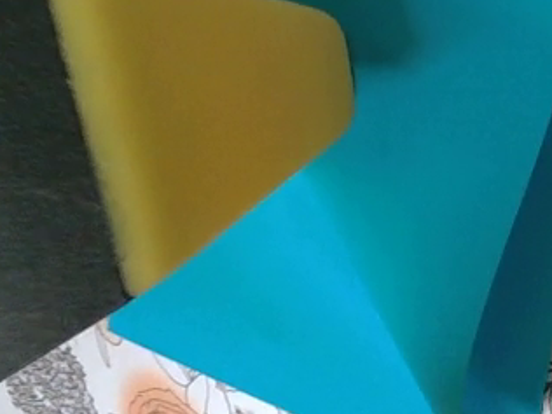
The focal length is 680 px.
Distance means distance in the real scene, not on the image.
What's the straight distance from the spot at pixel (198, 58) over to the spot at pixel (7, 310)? ~1.3 in
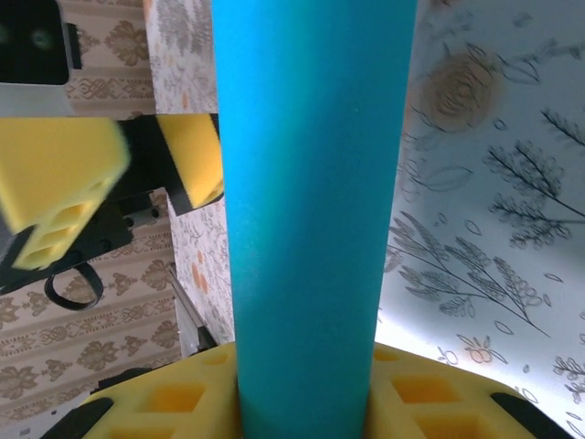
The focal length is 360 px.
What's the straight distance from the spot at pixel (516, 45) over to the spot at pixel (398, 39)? ~3.3 in
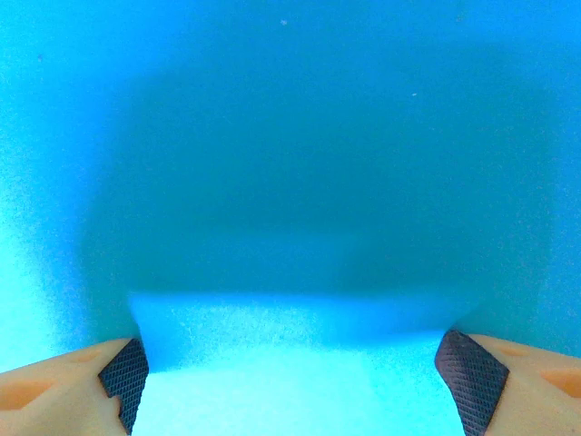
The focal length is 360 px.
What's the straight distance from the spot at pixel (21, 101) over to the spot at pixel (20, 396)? ~2.4 in
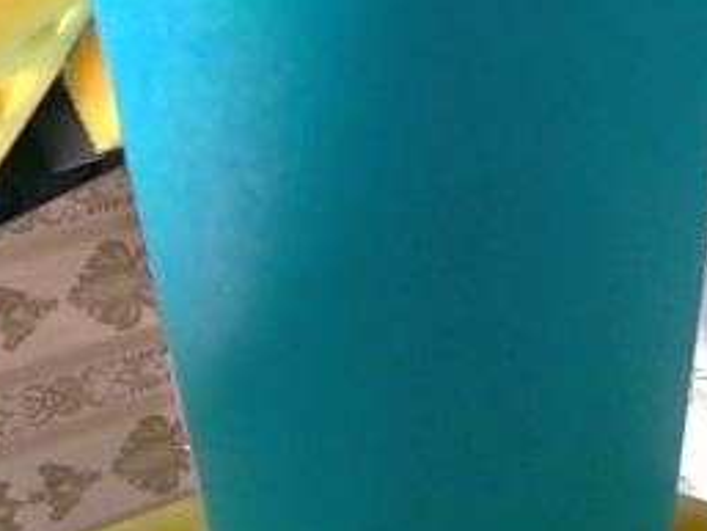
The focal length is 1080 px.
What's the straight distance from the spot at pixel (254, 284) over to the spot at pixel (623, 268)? ~0.7 in
